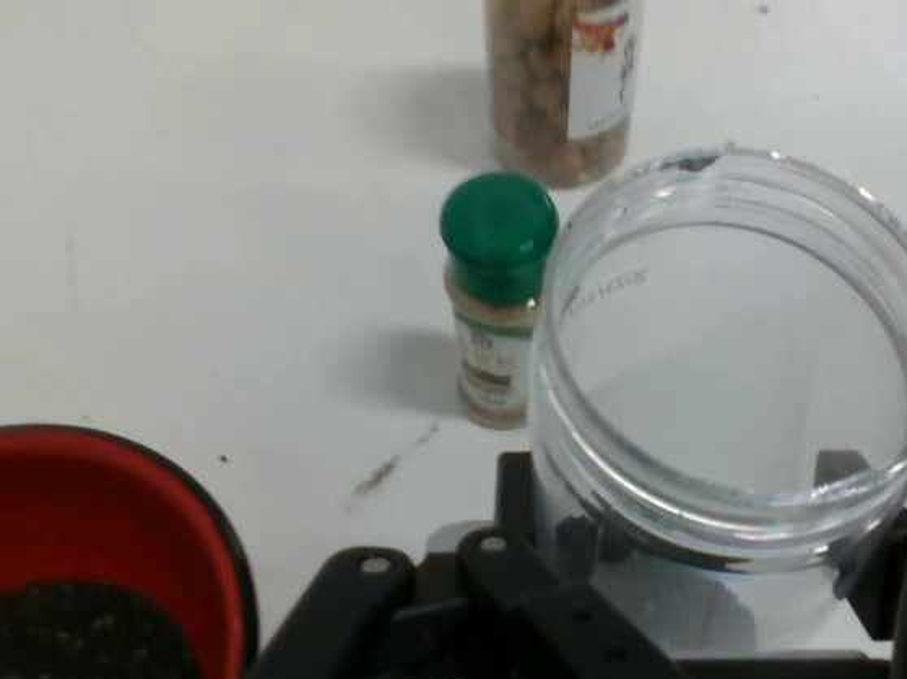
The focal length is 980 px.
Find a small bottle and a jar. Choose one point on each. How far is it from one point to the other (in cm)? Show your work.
Small bottle: at (499, 220), depth ≈ 29.2 cm
Jar: at (561, 56), depth ≈ 37.4 cm
Offset across the image ≈ 7.9 cm
Depth offset = 37.4 - 29.2 = 8.2 cm
Straight-line distance = √(offset across the image² + depth offset²) = √(7.9² + 8.2²) = 11.4 cm
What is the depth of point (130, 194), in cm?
43.6
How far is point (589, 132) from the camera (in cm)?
40.6
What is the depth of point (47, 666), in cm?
30.9
